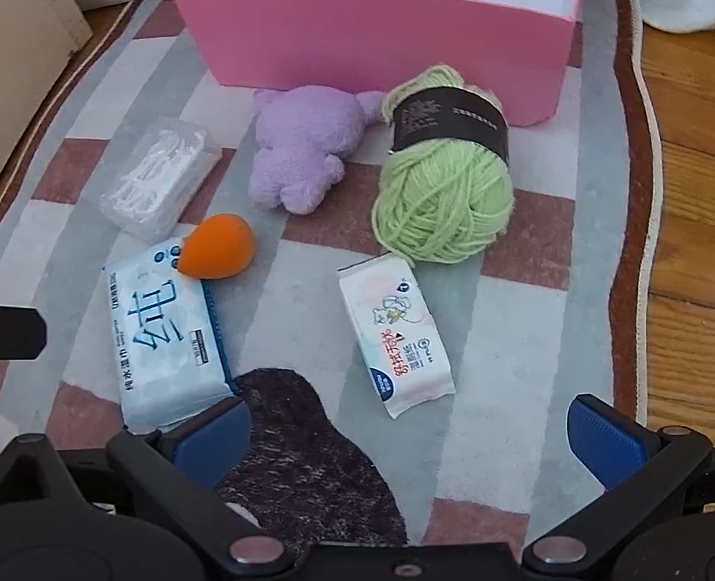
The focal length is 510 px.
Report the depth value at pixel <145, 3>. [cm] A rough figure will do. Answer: 50
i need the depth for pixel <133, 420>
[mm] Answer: 293
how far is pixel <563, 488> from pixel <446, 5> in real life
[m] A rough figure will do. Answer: 0.29
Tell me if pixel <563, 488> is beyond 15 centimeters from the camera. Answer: Yes.
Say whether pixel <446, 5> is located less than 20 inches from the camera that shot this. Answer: Yes.
